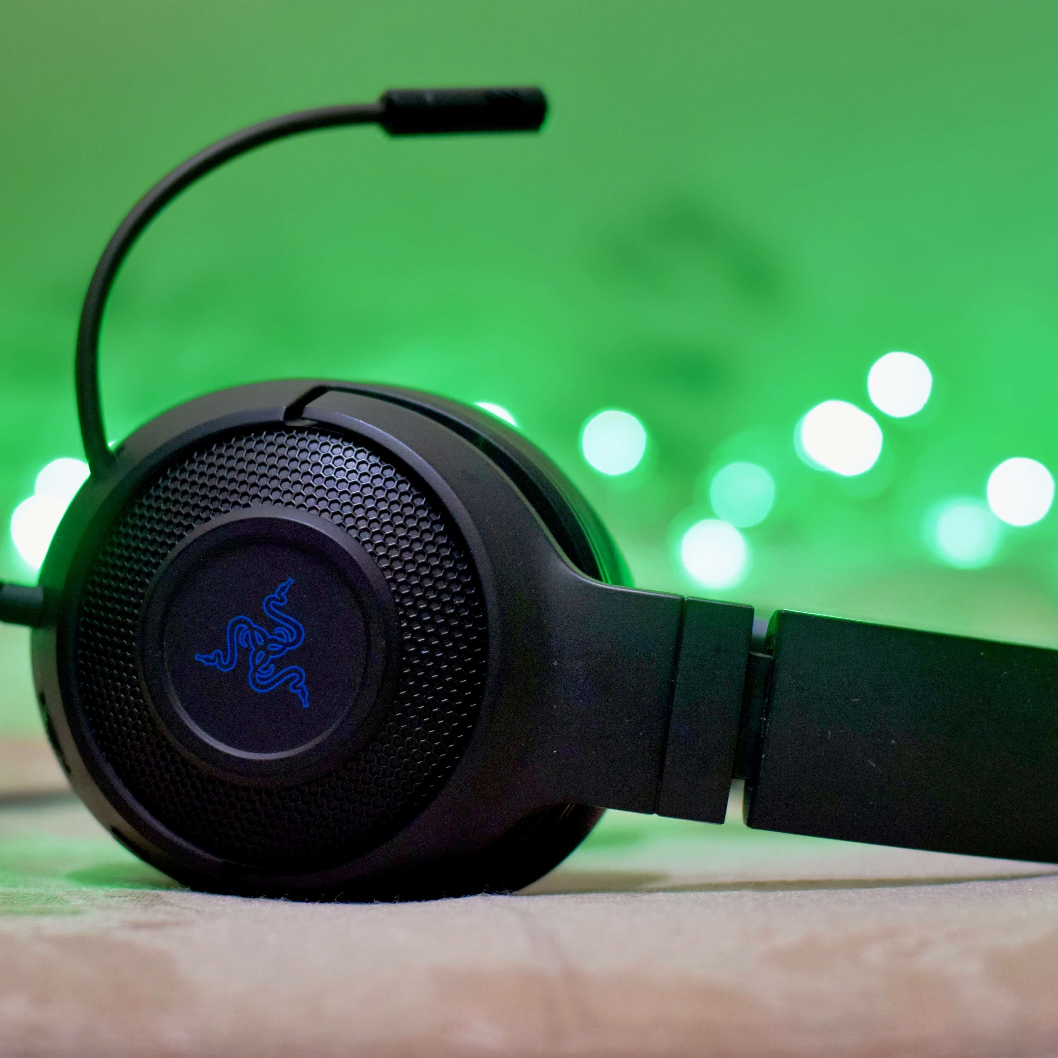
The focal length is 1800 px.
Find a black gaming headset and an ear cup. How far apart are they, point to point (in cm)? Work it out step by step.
Black gaming headset: at (507, 651), depth: about 29.2 cm
Ear cup: at (289, 647), depth: about 29.6 cm
Difference in the image plane: about 3.6 cm
Depth difference = 29.6 - 29.2 = 0.4 cm
Total distance = sqrt(difference in the image plane^2 + depth difference^2) = sqrt(3.6^2 + 0.4^2) = 3.6 cm
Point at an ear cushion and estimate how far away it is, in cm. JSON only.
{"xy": [587, 558], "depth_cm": 30.6}
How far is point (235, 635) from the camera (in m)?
0.298
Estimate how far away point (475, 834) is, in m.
0.296
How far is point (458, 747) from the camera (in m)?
0.293
